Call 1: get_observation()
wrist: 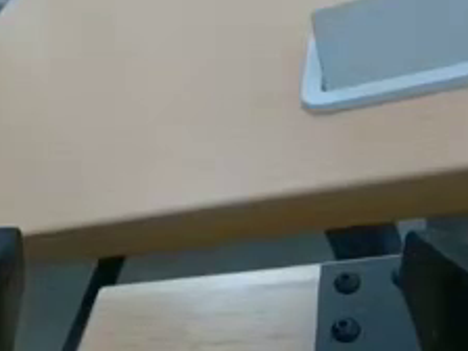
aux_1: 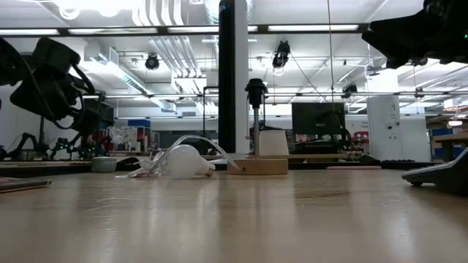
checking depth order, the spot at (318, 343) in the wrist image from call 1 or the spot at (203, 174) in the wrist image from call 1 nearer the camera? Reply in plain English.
Out of the spot at (318, 343) in the wrist image from call 1 and the spot at (203, 174) in the wrist image from call 1, closest to the camera is the spot at (318, 343) in the wrist image from call 1.
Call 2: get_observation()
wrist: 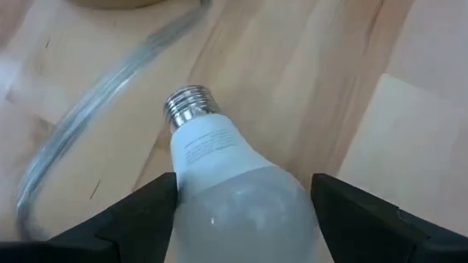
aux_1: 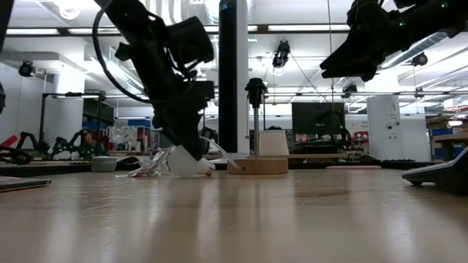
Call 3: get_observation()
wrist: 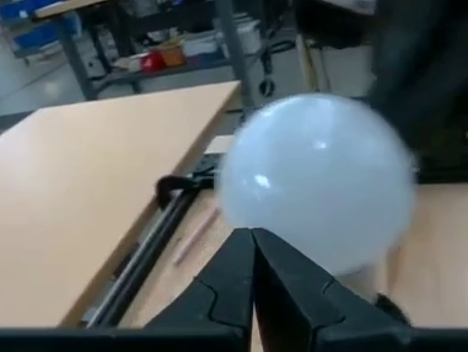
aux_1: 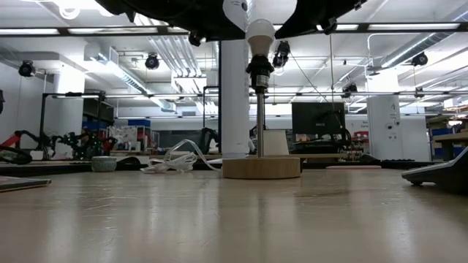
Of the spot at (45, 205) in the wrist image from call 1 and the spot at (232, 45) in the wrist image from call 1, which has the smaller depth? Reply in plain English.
Out of the spot at (45, 205) in the wrist image from call 1 and the spot at (232, 45) in the wrist image from call 1, closest to the camera is the spot at (45, 205) in the wrist image from call 1.
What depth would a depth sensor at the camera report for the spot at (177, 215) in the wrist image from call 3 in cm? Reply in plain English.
The distance from the camera to the spot at (177, 215) in the wrist image from call 3 comes out to 59.7 cm.
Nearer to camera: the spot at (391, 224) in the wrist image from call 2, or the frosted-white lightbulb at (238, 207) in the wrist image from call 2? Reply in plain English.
Between the spot at (391, 224) in the wrist image from call 2 and the frosted-white lightbulb at (238, 207) in the wrist image from call 2, the one more in the foreground is the spot at (391, 224) in the wrist image from call 2.
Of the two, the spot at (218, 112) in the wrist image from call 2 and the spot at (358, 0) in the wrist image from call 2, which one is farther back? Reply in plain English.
In terms of distance to the camera, between the spot at (218, 112) in the wrist image from call 2 and the spot at (358, 0) in the wrist image from call 2 the larger belongs to the spot at (358, 0) in the wrist image from call 2.
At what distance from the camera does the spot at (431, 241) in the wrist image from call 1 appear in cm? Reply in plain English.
The range from the camera to the spot at (431, 241) in the wrist image from call 1 is 10.3 cm.
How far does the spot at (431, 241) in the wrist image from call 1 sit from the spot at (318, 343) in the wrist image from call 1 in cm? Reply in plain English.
A string stretched from the spot at (318, 343) in the wrist image from call 1 to the spot at (431, 241) in the wrist image from call 1 would measure 10.9 cm.
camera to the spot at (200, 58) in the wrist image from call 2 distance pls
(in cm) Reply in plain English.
The distance from the camera to the spot at (200, 58) in the wrist image from call 2 comes out to 13.8 cm.
